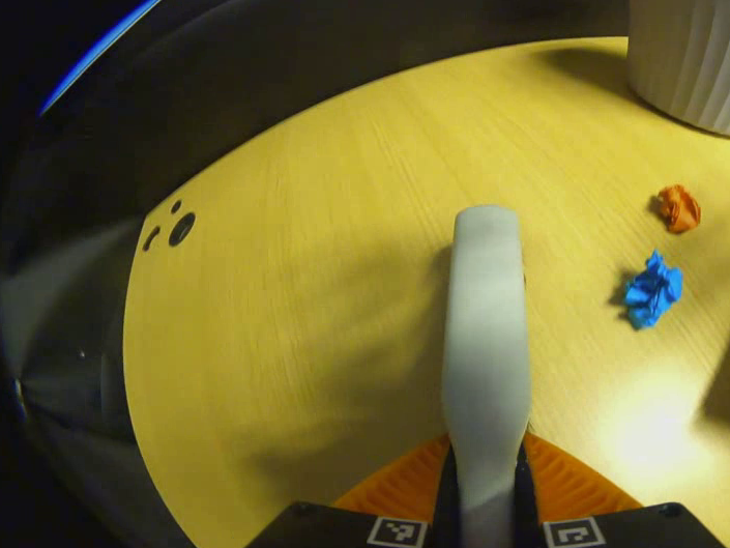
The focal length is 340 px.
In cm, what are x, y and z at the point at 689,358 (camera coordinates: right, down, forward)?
(16.8, 5.3, 10.7)

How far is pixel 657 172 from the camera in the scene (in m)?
0.16

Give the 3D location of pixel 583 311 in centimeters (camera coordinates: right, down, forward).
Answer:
(11.6, 2.3, 14.8)

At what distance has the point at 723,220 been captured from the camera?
120 mm

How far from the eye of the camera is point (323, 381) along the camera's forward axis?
0.20 meters

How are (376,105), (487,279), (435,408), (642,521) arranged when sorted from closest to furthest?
(642,521) → (487,279) → (435,408) → (376,105)

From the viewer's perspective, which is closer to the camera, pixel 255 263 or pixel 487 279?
pixel 487 279

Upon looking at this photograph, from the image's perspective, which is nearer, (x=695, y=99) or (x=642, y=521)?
(x=642, y=521)

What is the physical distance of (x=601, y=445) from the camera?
0.11 meters

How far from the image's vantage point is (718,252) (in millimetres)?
117

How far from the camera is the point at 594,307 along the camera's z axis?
0.478 ft

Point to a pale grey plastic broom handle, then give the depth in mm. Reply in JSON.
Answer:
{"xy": [485, 323], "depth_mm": 105}

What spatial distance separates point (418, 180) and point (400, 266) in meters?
0.08

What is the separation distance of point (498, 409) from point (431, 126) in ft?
0.86

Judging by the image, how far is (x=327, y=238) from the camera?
24.8cm

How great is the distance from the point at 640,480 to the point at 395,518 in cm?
14.2

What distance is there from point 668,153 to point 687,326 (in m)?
0.16

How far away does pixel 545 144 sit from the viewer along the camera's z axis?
8.13 inches
